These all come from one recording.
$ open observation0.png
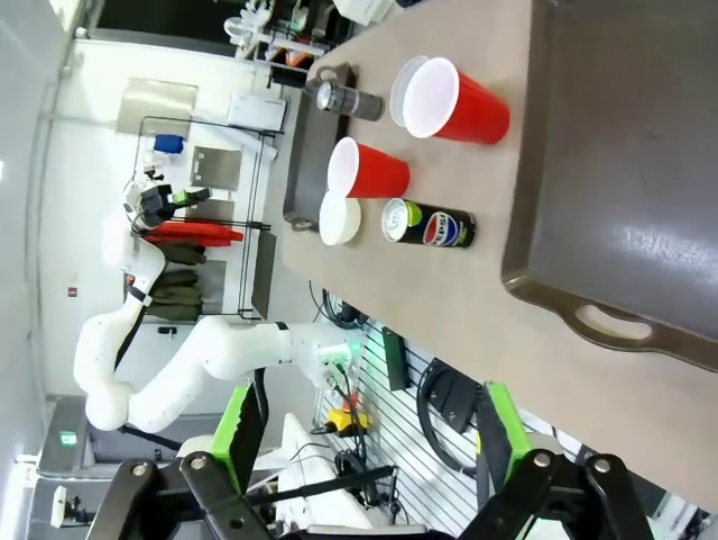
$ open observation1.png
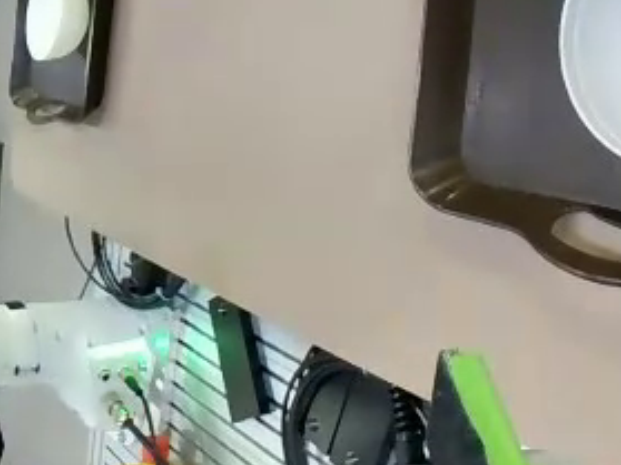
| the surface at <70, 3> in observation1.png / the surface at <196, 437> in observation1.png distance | 558 mm. |
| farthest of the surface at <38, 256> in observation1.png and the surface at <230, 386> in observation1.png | The surface at <38, 256> in observation1.png. |
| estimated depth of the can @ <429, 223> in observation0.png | 467 mm. |
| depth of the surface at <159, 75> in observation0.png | 3791 mm. |
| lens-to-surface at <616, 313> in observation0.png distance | 333 mm. |
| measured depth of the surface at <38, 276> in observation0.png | 3552 mm. |
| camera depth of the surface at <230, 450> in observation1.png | 949 mm. |
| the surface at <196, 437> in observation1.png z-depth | 1006 mm. |
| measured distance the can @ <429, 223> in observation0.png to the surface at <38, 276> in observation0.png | 4855 mm. |
